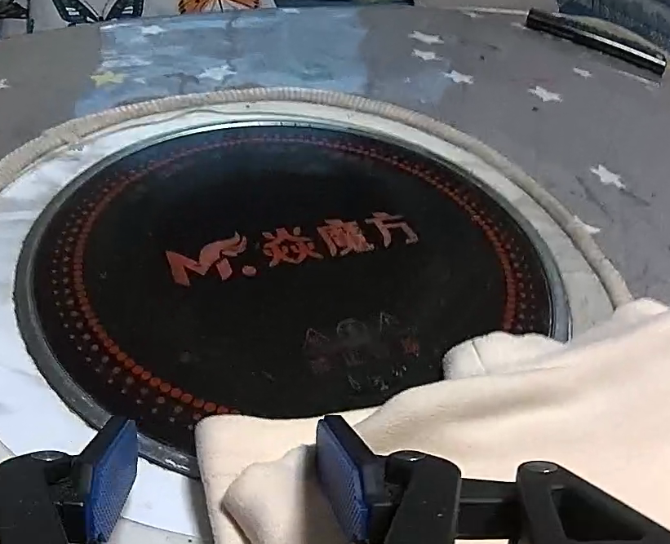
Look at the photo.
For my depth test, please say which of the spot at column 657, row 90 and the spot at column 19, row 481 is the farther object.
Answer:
spot at column 657, row 90
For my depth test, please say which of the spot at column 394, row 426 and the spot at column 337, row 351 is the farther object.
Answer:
spot at column 337, row 351
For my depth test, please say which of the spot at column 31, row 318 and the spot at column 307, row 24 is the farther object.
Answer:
spot at column 307, row 24
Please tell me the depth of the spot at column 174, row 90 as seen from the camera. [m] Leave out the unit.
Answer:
0.367
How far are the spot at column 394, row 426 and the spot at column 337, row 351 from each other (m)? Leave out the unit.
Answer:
0.063
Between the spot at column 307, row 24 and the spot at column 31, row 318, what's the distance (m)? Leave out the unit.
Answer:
0.384
